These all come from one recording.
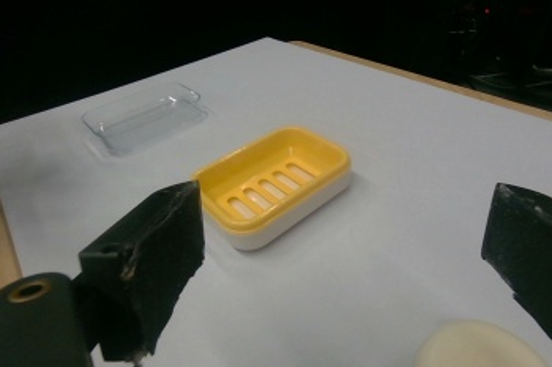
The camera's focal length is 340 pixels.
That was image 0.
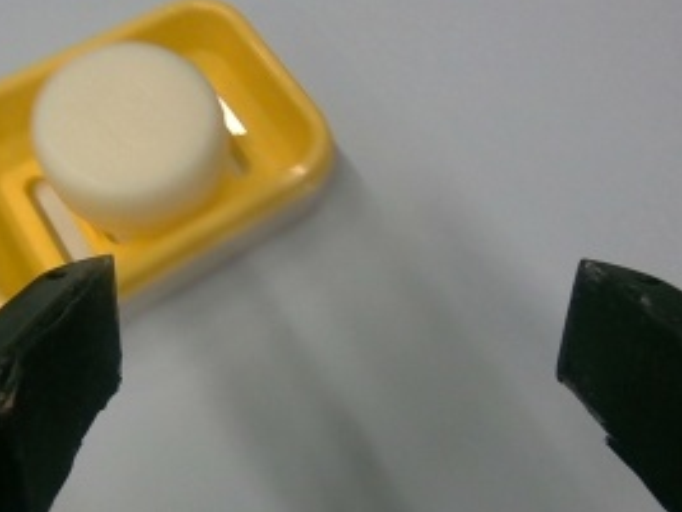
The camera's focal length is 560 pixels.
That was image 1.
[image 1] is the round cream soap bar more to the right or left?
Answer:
left
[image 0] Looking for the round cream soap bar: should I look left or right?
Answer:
right
